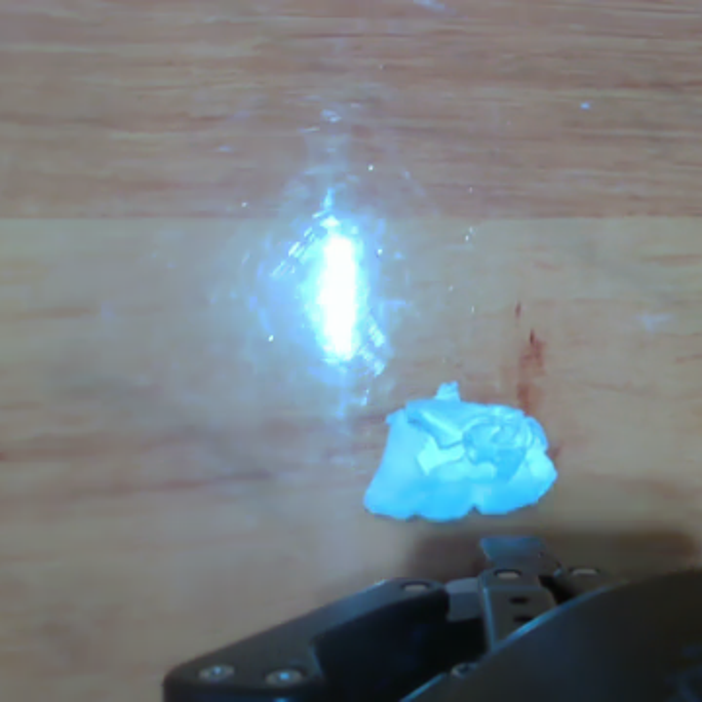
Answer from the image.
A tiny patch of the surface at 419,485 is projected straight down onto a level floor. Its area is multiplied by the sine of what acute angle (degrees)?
75
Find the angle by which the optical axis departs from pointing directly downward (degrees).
4
